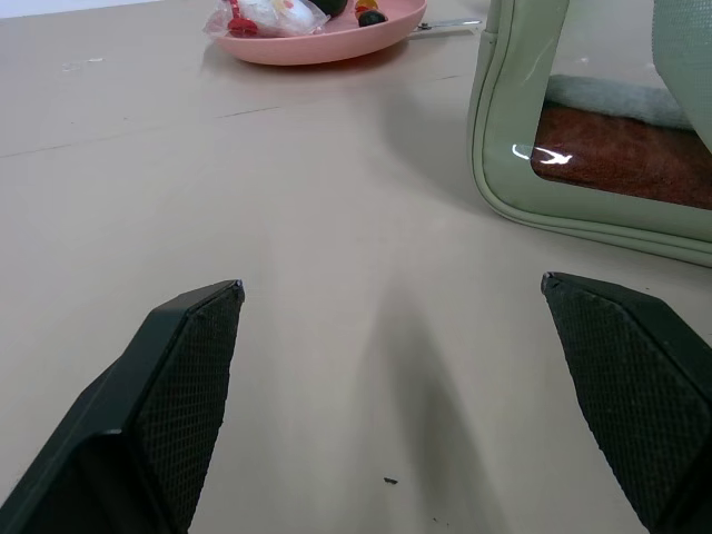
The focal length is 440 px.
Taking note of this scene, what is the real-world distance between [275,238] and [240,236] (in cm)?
1.7

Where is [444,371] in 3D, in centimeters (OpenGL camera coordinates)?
(2.9, -3.4, -14.4)

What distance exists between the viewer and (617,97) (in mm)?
187

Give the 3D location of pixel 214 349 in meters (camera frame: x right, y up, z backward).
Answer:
(-0.027, -0.015, -0.082)

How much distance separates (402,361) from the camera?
0.148 meters

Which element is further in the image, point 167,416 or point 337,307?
point 337,307

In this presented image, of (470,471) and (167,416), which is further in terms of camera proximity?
(470,471)

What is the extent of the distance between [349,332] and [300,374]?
0.024 metres

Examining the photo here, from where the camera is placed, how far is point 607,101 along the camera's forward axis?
0.615 ft

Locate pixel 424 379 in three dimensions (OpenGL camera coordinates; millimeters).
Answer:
(22, -36, -142)

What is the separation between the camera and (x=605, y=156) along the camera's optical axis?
17.5 cm

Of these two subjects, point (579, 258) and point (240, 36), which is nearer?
point (579, 258)

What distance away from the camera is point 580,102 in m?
0.190

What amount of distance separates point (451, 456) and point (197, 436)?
77 millimetres

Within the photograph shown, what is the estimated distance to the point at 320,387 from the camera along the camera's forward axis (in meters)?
0.141

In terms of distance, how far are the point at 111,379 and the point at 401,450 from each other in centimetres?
8.6

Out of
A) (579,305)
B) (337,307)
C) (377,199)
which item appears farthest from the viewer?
(377,199)

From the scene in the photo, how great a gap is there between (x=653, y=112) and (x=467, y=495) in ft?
0.557

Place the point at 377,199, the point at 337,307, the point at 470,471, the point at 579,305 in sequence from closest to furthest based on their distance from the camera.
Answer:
the point at 579,305 → the point at 470,471 → the point at 337,307 → the point at 377,199

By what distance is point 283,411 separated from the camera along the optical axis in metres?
0.134

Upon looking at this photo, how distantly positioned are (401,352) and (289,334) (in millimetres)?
40

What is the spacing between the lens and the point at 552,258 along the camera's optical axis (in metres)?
0.184

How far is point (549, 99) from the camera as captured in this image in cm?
19.5
